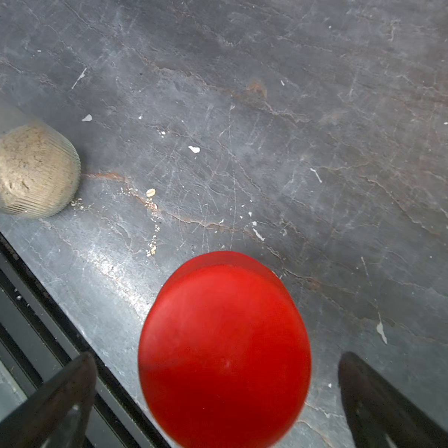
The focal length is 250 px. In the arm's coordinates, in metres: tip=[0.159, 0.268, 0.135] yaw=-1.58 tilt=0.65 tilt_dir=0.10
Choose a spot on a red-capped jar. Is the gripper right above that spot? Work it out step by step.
Red-capped jar: pixel (224, 329)
Where the gripper would land: (219, 365)
Gap right in the image ≈ 0.003 m
Gap up in the image ≈ 0.015 m
Image right, in the arm's axes = (cos(yaw), sin(yaw)) = (cos(-1.58), sin(-1.58)) = (-0.009, -1.000)
Image up, in the arm's axes = (-sin(yaw), cos(yaw)) = (1.000, -0.009)
Move = gap right × image right + gap up × image up = 0.003 × (-0.009, -1.000) + 0.015 × (1.000, -0.009) = (0.015, -0.003) m
New position = tip + move = (0.159, 0.268) + (0.015, -0.003) = (0.174, 0.265) m
Length of the move = √(0.015² + (-0.003)²) = 0.015 m
Lined up (within 0.02 m)? 0.015 < 0.02, so yes
